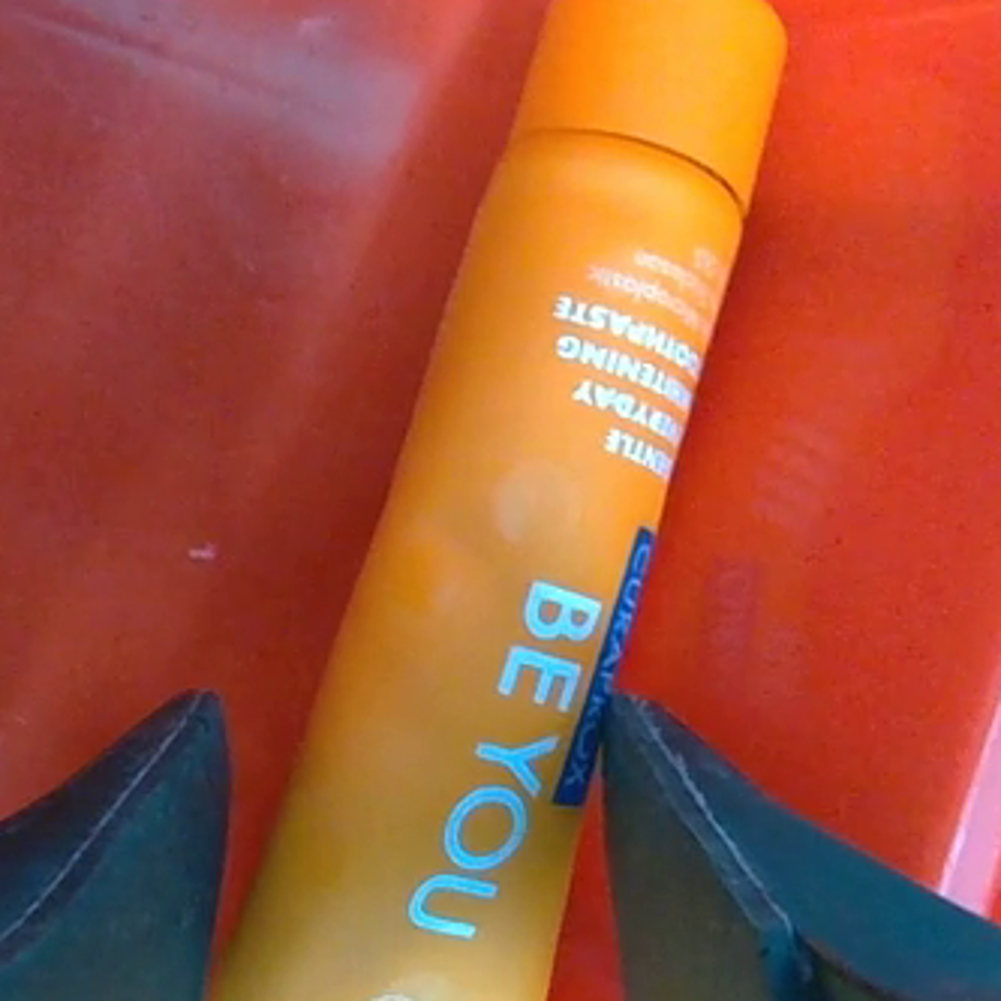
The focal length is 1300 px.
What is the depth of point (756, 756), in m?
0.147
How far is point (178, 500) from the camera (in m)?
0.159
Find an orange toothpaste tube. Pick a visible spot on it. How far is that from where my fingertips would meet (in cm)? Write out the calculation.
Where the fingertips would meet: at (362, 729), depth ≈ 14.9 cm
Orange toothpaste tube: at (386, 963), depth ≈ 13.7 cm
Ahead = object depth - fingertip depth = 13.7 - 14.9 = -1.2 cm
Right of the fingertips ≈ 0.3 cm
Down from the fingertips ≈ 2.3 cm
Total distance = sqrt(ahead^2 + right^2 + down^2) = sqrt((-1.2)^2 + 0.3^2 + 2.3^2) = 2.6 cm
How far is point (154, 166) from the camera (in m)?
0.148
